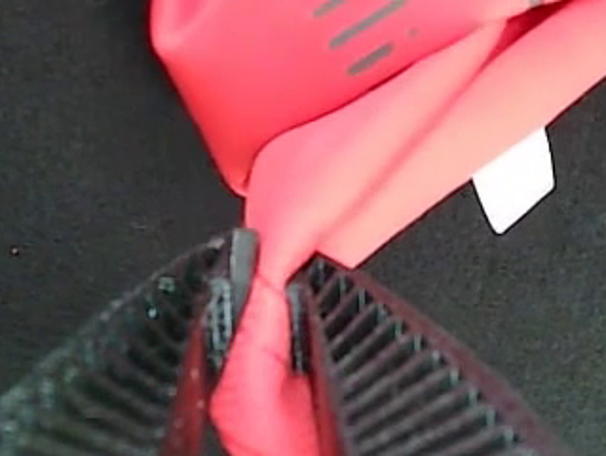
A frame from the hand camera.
Does the point at (88, 449) lie farther from the camera than the point at (510, 219)? Return a boolean.
=> false
How far is the point at (46, 168) from me, looking through this camera (millimetres)?
=> approximately 230 mm
Could you check if the point at (94, 181) is closer to the camera than 370 mm? Return a boolean.
=> true
Tell me the distance from the viewpoint to the point at (553, 213). I need it in millimetres.
=> approximately 247 mm
depth from camera for the point at (175, 215)
I need it in millimetres.
=> approximately 236 mm
